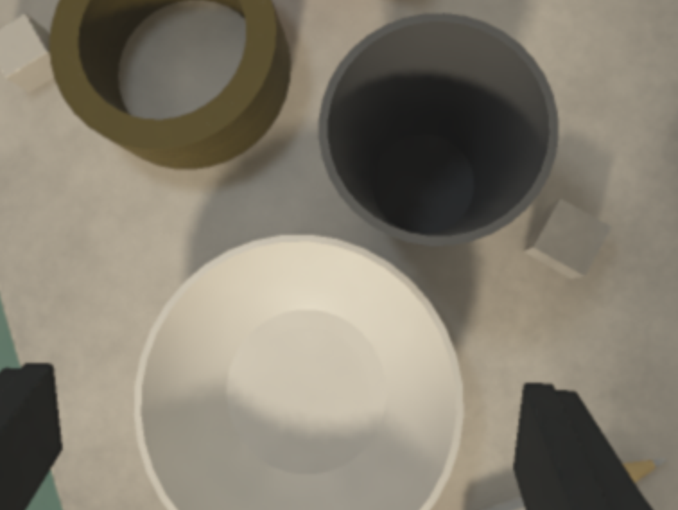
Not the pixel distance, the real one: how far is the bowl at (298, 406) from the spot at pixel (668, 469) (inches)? ~6.6in
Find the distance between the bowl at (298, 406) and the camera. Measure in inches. ~13.3in
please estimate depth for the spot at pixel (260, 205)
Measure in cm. ~35.0cm
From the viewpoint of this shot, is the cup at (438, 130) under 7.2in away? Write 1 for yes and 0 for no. 0
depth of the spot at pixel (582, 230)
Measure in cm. ~31.3cm
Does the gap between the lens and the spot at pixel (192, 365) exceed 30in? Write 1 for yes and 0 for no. 0
